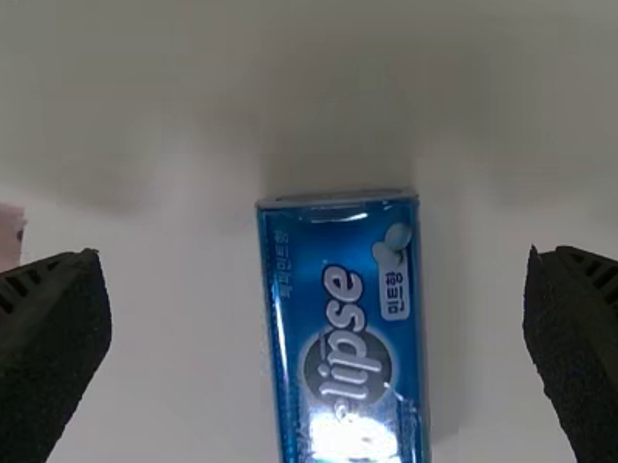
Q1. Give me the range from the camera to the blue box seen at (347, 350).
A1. The blue box seen at (347, 350) sits about 15 cm away.

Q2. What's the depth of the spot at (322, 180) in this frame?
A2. Maybe 16 cm.

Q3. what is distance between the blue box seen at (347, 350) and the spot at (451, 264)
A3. Around 4 cm.

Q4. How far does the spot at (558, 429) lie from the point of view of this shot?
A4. The spot at (558, 429) sits about 17 cm away.

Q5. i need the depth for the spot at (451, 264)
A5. It's about 17 cm away.

